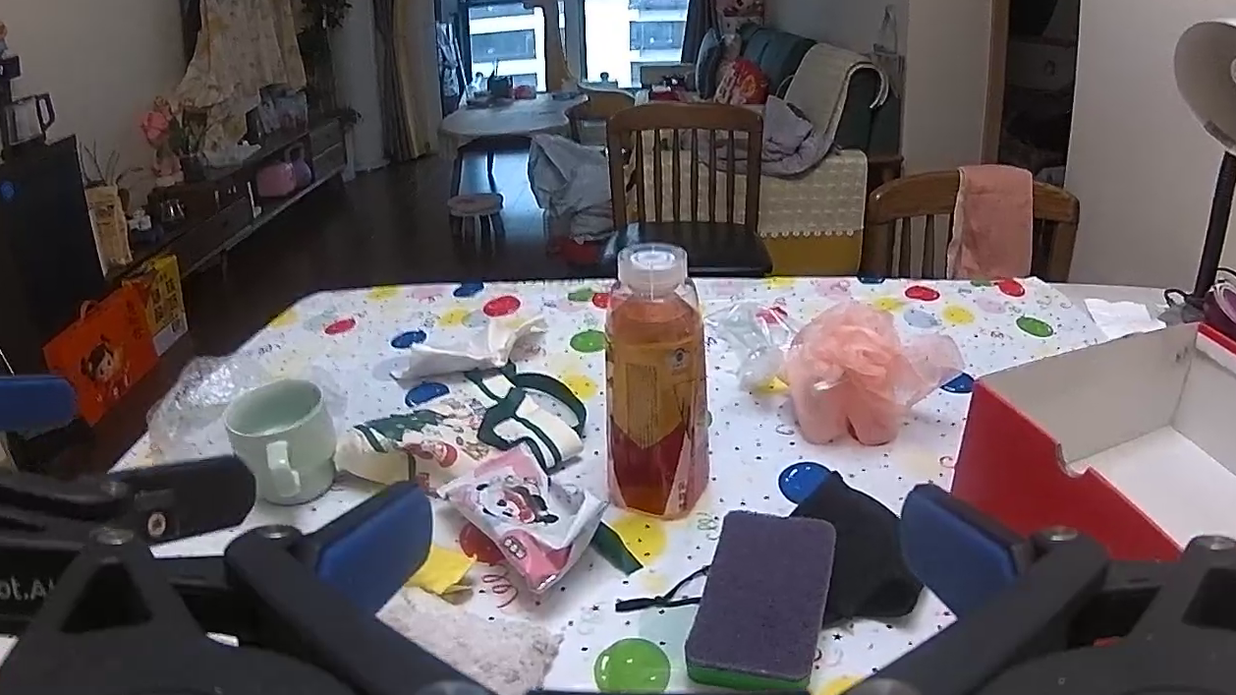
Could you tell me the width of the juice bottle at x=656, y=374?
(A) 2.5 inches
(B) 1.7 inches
A
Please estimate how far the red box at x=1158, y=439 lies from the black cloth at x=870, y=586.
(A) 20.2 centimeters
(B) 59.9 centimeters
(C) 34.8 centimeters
C
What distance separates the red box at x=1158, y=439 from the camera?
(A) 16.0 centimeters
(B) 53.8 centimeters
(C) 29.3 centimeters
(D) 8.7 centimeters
B
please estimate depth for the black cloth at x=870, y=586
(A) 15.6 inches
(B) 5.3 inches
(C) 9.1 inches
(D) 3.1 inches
A
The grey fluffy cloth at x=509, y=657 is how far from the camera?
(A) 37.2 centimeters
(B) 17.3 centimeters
A
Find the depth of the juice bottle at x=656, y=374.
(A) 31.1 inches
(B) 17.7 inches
B
